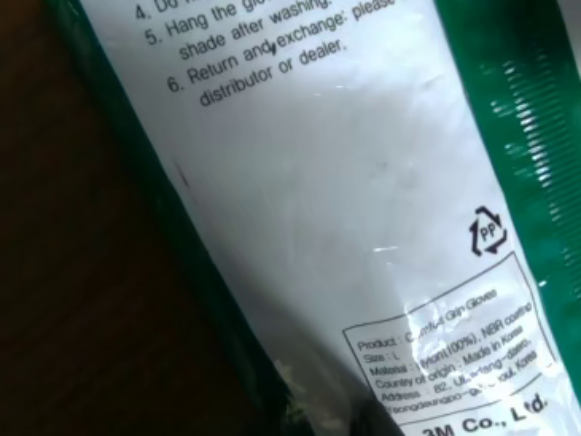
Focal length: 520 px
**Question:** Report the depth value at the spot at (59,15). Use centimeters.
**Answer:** 8.2 cm

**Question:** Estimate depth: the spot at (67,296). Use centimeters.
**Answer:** 8.4 cm

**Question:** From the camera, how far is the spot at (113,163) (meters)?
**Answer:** 0.085 m

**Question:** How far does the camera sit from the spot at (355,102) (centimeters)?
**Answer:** 9.0 cm

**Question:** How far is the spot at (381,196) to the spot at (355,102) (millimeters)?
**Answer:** 17 mm

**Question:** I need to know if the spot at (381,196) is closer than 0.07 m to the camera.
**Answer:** No

